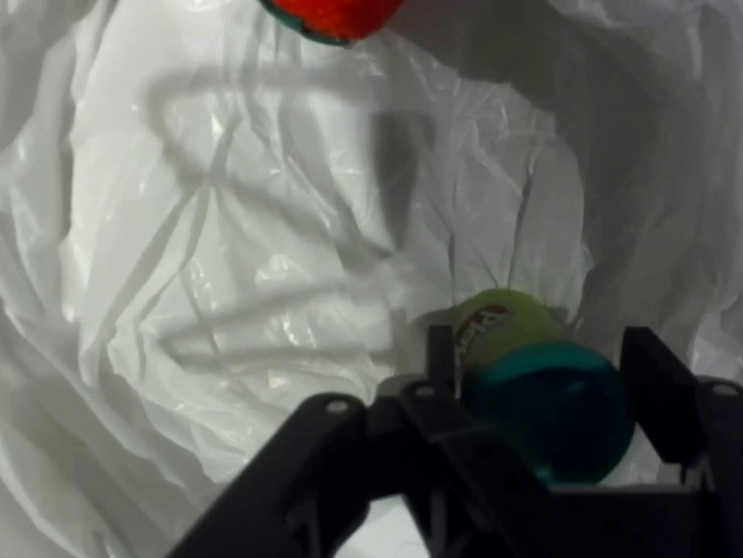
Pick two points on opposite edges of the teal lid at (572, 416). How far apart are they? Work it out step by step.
Actual span ~ 4.0 cm
Endpoints: (506, 354), (619, 461)
Span in the image = sqrt((619 - 506)**2 + (461 - 354)**2) = 156 px
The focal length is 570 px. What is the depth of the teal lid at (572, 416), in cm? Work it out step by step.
Distance from the camera = focal length * actual span / span in the image = 570 * 4.0 / 156 = 14.6 cm
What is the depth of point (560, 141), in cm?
17.9
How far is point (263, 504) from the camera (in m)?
0.09
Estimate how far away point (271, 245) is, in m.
0.18
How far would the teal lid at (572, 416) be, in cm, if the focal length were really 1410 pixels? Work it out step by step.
Distance from the camera = focal length * actual span / span in the image = 1410 * 4.0 / 156 = 36.2 cm
